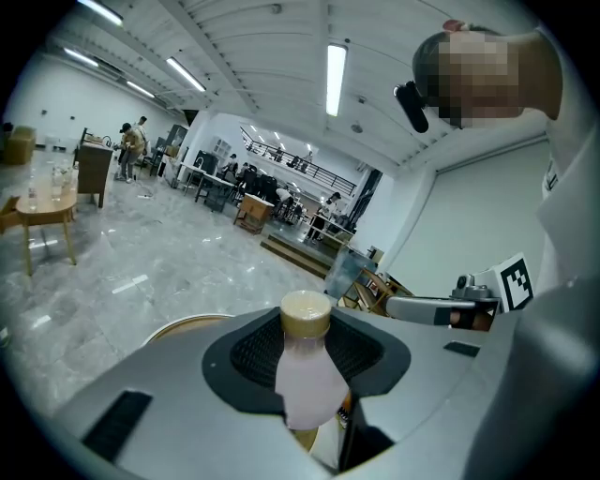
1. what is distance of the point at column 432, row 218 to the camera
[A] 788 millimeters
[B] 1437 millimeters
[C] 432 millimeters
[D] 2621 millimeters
[B] 1437 millimeters
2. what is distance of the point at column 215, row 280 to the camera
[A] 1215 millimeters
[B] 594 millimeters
[A] 1215 millimeters
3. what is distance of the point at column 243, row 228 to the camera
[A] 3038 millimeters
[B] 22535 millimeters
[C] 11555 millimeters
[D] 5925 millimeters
[A] 3038 millimeters
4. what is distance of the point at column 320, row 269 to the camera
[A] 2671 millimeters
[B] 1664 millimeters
[A] 2671 millimeters
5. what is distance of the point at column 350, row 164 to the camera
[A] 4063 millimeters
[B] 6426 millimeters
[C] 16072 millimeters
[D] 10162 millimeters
[A] 4063 millimeters
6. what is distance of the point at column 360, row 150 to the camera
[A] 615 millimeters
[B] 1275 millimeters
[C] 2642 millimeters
[C] 2642 millimeters
